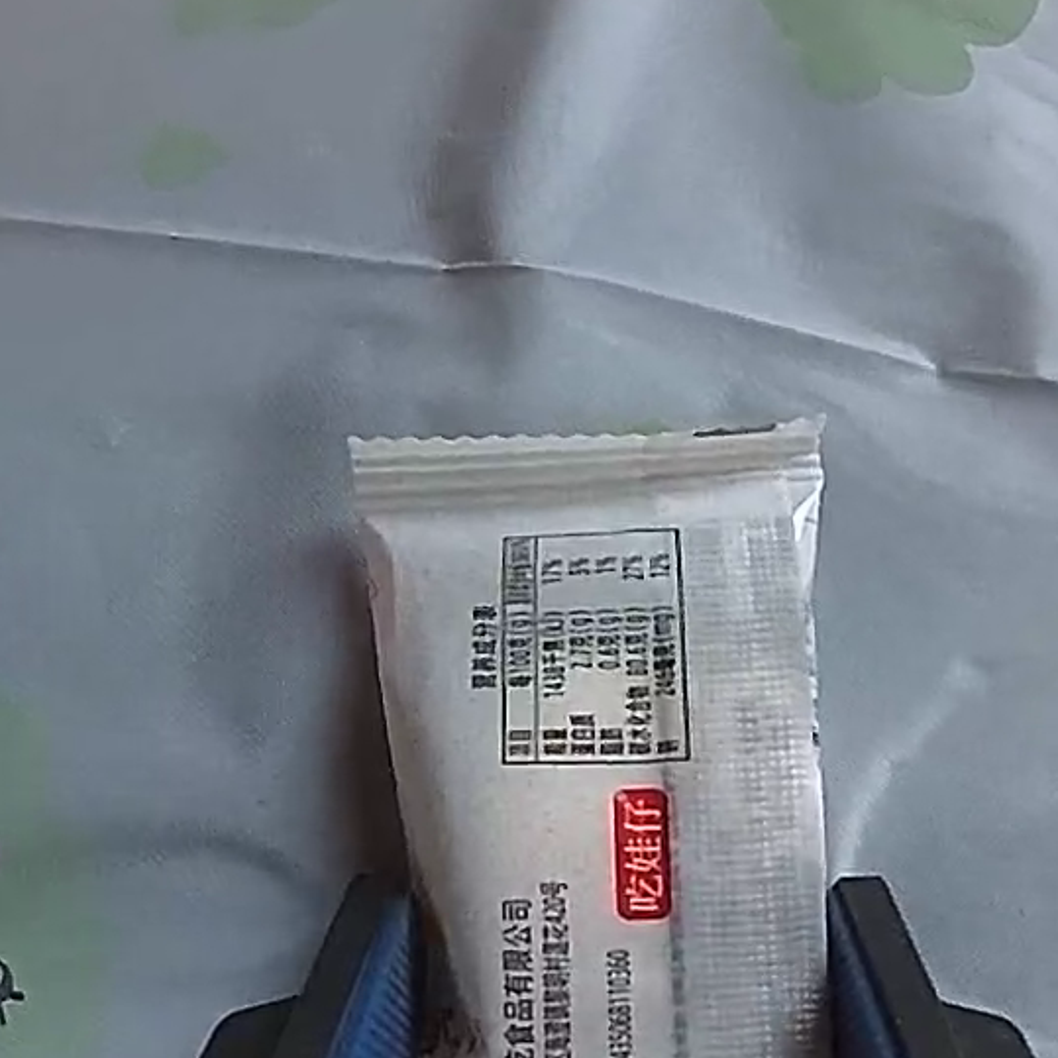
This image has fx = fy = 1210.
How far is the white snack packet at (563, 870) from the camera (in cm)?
11.9
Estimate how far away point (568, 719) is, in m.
0.118
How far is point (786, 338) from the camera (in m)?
0.142
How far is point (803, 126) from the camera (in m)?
0.153
